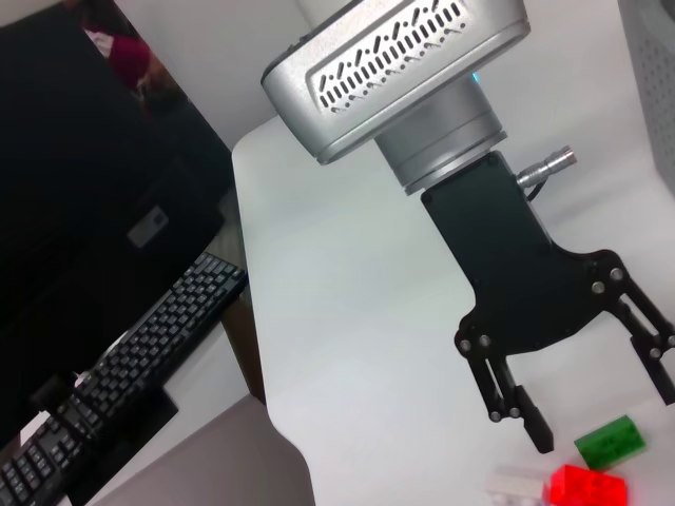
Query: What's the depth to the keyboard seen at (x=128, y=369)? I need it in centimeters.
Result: 87.3cm
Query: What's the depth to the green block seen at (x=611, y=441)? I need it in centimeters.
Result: 33.7cm
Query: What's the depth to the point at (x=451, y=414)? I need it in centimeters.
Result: 40.0cm
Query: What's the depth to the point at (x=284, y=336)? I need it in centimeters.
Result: 51.2cm
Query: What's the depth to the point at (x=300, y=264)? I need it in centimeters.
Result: 55.8cm
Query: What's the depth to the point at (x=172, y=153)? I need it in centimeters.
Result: 75.6cm
